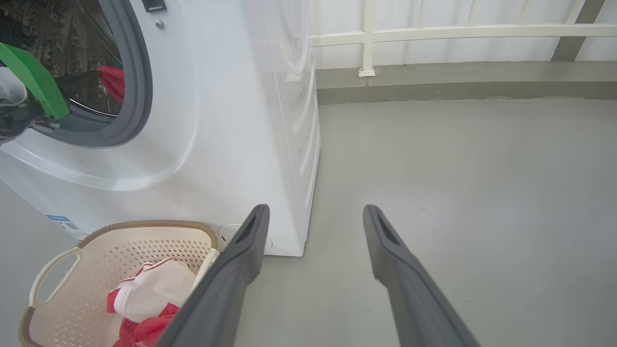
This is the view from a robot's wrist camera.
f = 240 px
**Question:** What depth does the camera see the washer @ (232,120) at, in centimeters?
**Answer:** Around 28.9 centimeters.

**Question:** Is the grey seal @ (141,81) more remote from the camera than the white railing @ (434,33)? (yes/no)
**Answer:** No

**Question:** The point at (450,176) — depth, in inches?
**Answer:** Its depth is about 26.1 inches.

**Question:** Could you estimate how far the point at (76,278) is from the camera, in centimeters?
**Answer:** Depth: 42.6 centimeters.

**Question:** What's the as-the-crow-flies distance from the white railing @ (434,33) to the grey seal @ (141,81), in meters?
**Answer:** They're about 1.113 meters apart.

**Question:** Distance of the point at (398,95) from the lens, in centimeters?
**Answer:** 100.4 centimeters, roughly.

